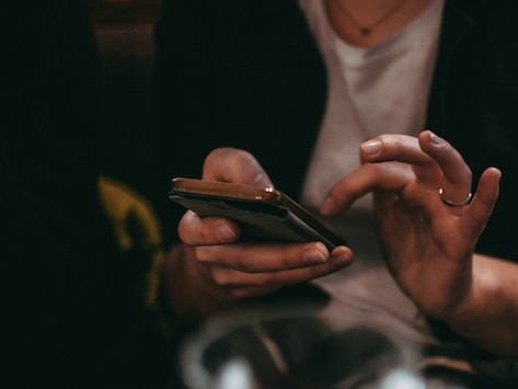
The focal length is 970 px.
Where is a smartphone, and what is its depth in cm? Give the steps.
Location: (252, 210)
Endpoints: (171, 184), (344, 241)
Span in the image = √((344 - 171)² + (241 - 184)²) = 182 px
Actual span ≈ 12.5 cm
Depth = focal length · actual span / span in the image = 970 · 12.5 / 182 = 66.6 cm
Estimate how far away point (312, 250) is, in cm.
71.6
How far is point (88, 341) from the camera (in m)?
0.898
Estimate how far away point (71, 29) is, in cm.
87.6
